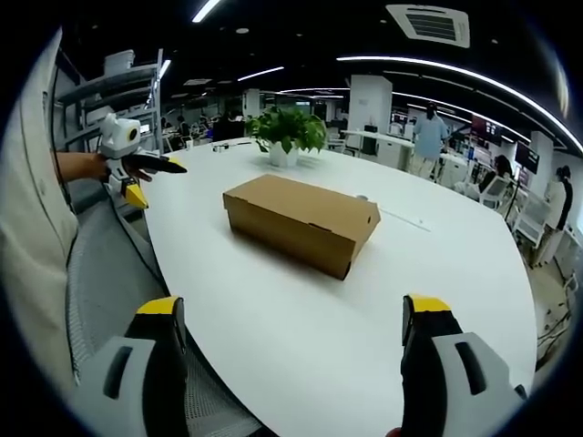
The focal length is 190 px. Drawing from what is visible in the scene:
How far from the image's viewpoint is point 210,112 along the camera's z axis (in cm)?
544.4

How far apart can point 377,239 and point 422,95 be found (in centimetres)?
654.2

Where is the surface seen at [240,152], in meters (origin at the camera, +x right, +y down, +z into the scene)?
(-0.352, -0.420, 1.208)

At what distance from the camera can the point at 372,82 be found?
425.4 cm

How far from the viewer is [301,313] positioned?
259mm

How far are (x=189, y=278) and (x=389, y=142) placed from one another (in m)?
3.307

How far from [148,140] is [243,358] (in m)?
2.432

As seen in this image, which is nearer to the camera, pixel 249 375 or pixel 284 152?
pixel 249 375

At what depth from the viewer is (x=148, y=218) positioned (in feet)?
1.547

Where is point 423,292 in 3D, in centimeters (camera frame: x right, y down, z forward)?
(24.1, 14.3, 27.3)

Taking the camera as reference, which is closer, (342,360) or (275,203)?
(342,360)

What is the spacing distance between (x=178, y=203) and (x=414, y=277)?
68.9 centimetres

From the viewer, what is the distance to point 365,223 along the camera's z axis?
310 millimetres

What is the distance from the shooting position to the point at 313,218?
12.76 inches

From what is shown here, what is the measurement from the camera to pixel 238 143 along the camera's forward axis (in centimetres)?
158.8

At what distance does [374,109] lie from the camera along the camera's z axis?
457.1 cm

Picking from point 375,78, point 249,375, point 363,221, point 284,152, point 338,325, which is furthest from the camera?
point 375,78
